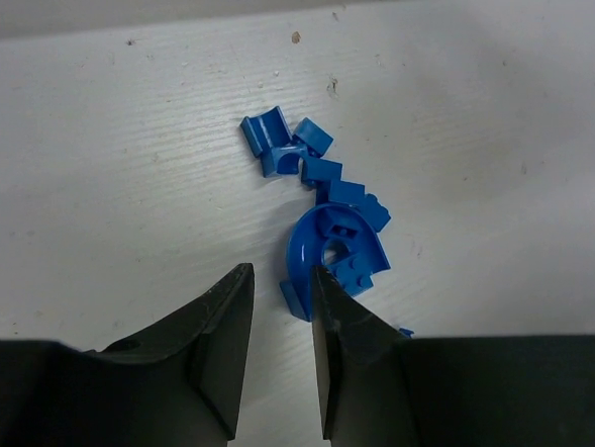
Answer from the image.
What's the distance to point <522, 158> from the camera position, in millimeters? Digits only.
219
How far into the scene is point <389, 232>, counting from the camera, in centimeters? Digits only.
18.7
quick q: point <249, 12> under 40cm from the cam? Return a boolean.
True
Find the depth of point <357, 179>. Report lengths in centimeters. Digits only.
18.3
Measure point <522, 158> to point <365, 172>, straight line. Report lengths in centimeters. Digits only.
10.1
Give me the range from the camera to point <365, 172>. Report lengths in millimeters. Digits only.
185
